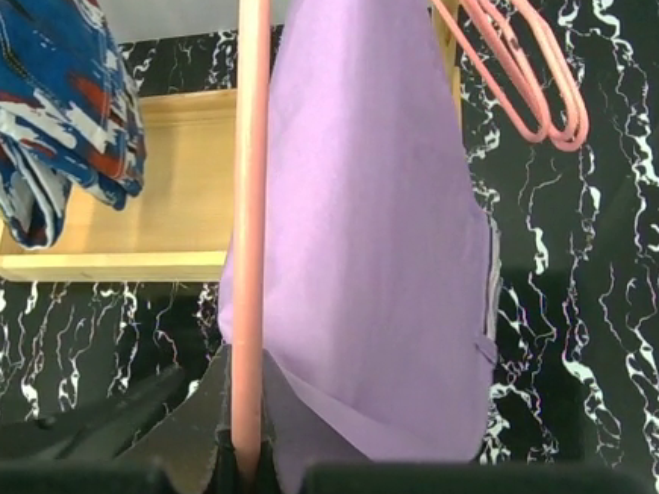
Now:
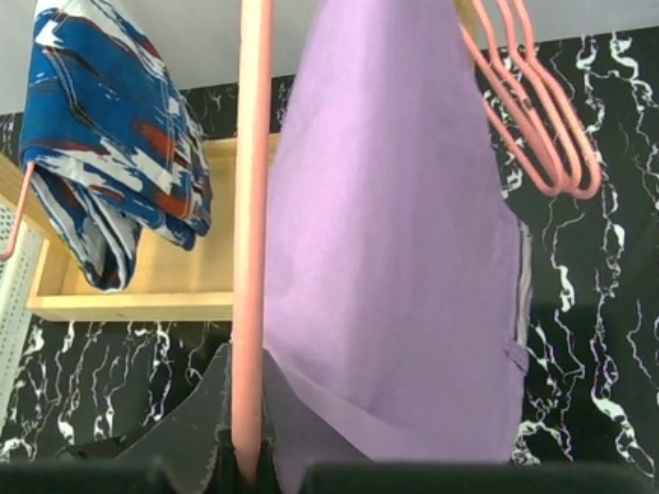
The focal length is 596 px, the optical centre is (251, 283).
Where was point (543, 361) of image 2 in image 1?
[515, 324]
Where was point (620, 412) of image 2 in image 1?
[589, 375]
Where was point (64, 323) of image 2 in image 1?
[26, 283]
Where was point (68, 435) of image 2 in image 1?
[32, 398]
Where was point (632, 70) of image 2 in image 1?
[614, 28]
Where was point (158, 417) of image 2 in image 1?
[125, 381]
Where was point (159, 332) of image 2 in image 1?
[126, 293]
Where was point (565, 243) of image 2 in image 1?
[541, 205]
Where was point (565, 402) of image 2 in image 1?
[536, 365]
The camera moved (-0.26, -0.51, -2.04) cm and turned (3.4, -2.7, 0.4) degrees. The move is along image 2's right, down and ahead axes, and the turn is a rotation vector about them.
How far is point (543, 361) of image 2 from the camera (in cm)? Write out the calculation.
Same point in image 1: (515, 324)
Lens distortion: small
Corrected for the turn = (515, 324) rotated by (-3.4, 2.7, -0.4) degrees = (551, 359)
Disparity in x = 551 - 543 = 8 px, too small to triangulate
Estimated depth: about 60.0 cm
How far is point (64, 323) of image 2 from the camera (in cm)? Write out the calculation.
Same point in image 1: (26, 283)
Lens distortion: small
Corrected for the turn = (26, 283) rotated by (-3.4, 2.7, -0.4) degrees = (57, 320)
Disparity in x = 57 - 64 = -7 px, too small to triangulate
Estimated depth: about 81.1 cm
